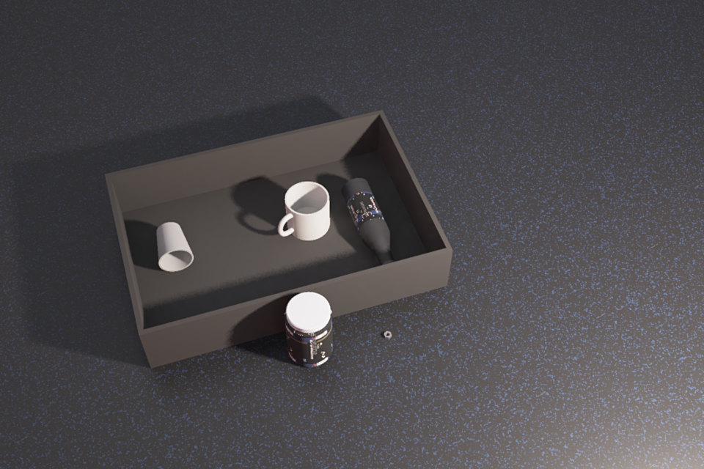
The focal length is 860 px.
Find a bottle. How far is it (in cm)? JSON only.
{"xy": [368, 218], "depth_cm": 176.4}
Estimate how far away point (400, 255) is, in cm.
178.1
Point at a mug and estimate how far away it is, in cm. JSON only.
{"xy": [306, 204], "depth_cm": 184.4}
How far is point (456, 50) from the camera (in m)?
2.176
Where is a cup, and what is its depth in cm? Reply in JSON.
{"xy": [172, 248], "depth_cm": 170.3}
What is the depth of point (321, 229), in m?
1.792
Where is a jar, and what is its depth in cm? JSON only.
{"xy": [309, 329], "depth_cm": 151.7}
